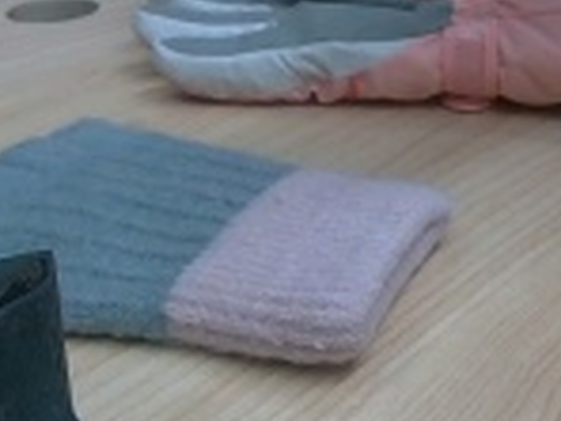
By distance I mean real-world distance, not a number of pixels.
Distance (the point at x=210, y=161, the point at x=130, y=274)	2.6 inches.
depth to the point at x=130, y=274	8.7 inches.
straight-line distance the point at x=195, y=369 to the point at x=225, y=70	6.4 inches.
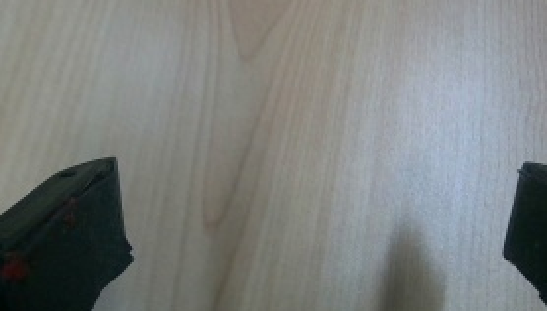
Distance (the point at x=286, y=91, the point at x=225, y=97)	0.8 inches.
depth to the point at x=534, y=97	5.6 inches.
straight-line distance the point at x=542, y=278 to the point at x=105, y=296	4.4 inches.
